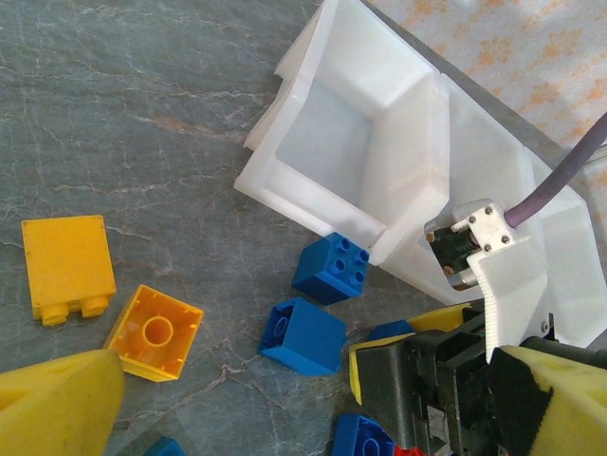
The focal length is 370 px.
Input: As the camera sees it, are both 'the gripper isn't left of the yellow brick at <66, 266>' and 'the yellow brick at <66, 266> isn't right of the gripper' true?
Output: yes
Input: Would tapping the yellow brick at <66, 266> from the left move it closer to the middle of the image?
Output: yes
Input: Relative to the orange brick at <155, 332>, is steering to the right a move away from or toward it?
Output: away from
